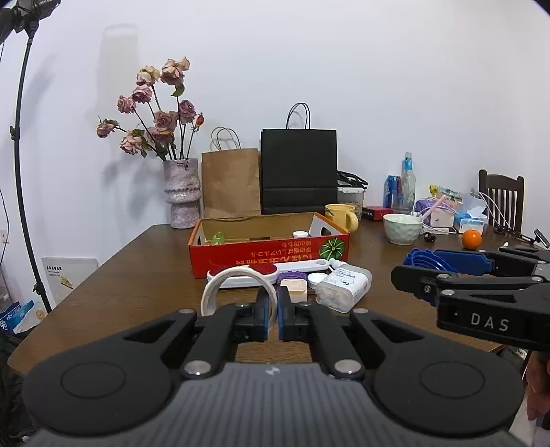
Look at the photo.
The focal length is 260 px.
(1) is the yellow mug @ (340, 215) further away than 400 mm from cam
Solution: Yes.
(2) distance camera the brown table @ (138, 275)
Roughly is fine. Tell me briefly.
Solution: It's 500 mm away.
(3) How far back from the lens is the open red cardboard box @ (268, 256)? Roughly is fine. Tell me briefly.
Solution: About 503 mm from the camera.
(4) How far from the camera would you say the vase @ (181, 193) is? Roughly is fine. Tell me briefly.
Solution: Looks like 818 mm.
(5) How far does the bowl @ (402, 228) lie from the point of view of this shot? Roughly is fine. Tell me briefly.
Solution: It's about 623 mm away.
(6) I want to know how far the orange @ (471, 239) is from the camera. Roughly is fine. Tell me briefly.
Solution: Close to 569 mm.
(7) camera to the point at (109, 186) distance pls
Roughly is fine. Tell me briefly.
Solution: About 906 mm.
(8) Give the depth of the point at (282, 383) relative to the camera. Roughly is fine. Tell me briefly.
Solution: About 54 mm from the camera.
